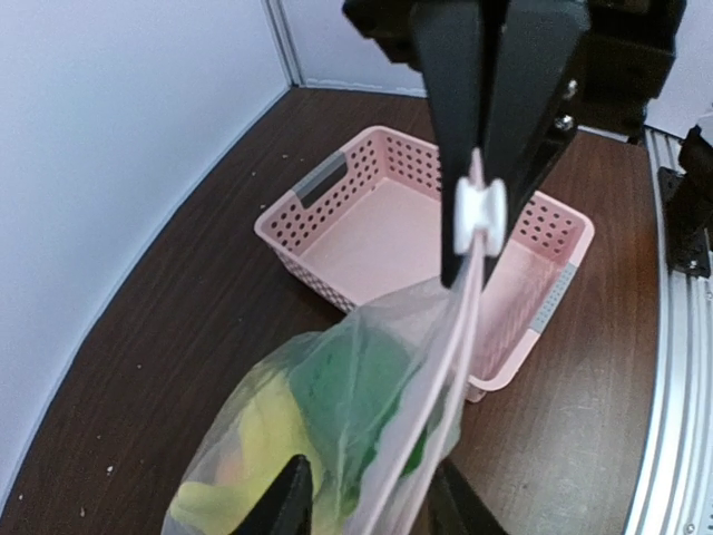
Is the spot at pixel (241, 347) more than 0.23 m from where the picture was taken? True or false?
true

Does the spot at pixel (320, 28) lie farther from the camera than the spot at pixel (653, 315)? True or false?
true

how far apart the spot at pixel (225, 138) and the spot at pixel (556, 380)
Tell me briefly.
Approximately 0.657 m.

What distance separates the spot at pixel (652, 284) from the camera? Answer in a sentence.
It's 0.358 m away.

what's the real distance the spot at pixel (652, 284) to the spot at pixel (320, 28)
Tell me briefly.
Close to 0.713 m.

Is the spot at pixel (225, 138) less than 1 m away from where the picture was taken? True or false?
true

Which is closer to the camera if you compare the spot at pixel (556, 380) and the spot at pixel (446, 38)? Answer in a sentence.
Pretty sure it's the spot at pixel (446, 38).

